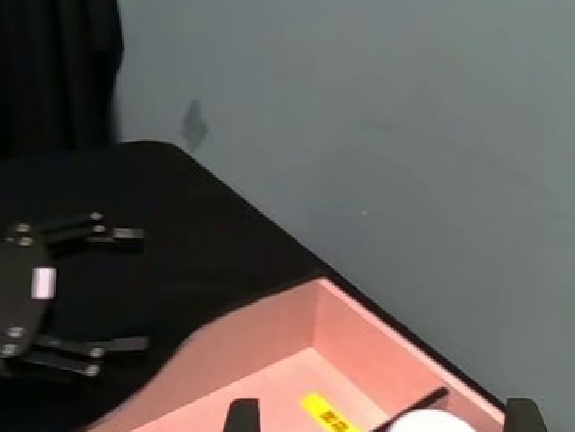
Please identify which of the surface at (333, 217) and the surface at (517, 420) is nearest the camera.
=> The surface at (517, 420).
dist the surface at (489, 8) to the surface at (122, 352)? Give it in centimetres.
=> 32.8cm.
quick q: the surface at (190, 175) under 30cm from the cam?
=> No.
Could you estimate how far the surface at (176, 217) is from the camera? Give it in centimetres.
=> 71.4cm.
What's the distance to the surface at (122, 352) from the camera position? Give it in centimetres.
=> 34.4cm.
